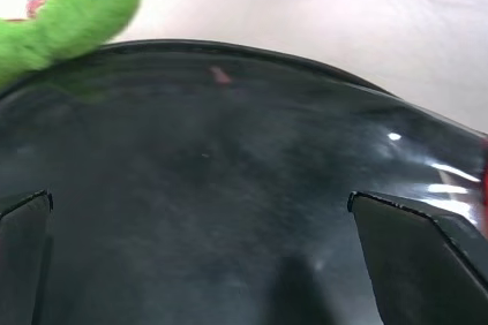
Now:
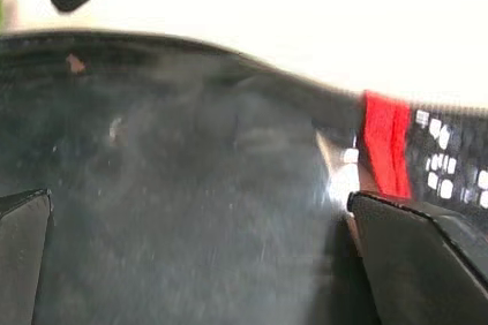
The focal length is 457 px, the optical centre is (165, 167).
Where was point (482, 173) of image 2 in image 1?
out of view
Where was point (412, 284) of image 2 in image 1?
on the gripper
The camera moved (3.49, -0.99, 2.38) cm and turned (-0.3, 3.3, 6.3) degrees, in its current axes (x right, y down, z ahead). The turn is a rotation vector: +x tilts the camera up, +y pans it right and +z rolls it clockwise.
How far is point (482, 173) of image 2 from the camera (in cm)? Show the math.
Same point in image 1: out of view, so can't triangulate
Depth by eye ≈ 10.8 cm
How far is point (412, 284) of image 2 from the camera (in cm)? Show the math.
Same point in image 1: it moves with the camera, so can't triangulate
Depth by eye ≈ 7.7 cm
